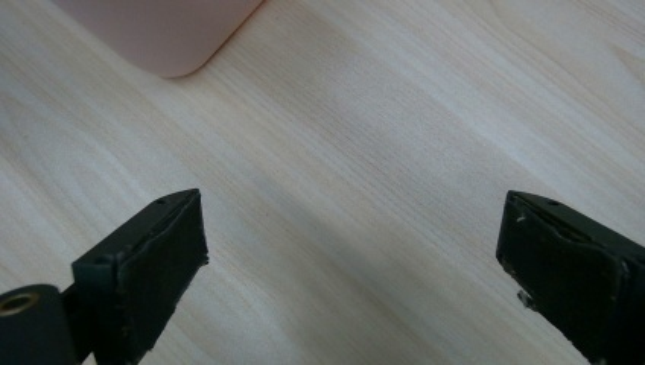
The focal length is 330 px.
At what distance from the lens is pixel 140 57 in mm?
129

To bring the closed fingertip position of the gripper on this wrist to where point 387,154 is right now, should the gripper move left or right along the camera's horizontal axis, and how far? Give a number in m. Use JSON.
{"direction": "right", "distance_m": 0.019}

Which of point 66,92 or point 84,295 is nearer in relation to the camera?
point 84,295

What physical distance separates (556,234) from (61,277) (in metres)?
0.18

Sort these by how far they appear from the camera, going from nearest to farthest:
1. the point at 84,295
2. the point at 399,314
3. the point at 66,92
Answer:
1. the point at 84,295
2. the point at 399,314
3. the point at 66,92

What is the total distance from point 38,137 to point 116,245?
0.414 feet

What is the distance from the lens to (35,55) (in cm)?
15.5

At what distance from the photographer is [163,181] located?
5.62 inches

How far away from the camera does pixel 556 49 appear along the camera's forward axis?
0.477 ft

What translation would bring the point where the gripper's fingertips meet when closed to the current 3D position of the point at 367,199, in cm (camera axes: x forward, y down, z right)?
(2.6, 0.1, 1.0)

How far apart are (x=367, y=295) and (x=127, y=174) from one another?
0.377 ft

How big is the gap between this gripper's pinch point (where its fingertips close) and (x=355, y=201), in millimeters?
26

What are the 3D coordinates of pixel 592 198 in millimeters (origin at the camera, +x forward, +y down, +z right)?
(134, 7, 111)

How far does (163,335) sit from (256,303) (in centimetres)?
4.0

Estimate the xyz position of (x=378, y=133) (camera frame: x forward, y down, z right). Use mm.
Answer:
(142, -21, 24)

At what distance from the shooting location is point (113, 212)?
14.1cm

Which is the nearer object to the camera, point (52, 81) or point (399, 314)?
point (399, 314)

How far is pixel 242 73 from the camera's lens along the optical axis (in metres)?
0.15

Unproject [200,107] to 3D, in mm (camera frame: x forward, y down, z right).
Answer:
(147, -33, -54)

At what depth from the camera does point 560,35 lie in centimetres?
14.7

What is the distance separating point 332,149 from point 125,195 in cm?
9.2

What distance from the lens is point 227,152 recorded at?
144 mm

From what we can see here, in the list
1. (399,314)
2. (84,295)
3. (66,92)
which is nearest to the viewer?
(84,295)

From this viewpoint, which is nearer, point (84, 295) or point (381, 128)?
point (84, 295)

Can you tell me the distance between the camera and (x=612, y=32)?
0.478 ft

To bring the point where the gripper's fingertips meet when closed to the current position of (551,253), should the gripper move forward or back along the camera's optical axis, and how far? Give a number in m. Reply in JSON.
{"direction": "back", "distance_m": 0.039}
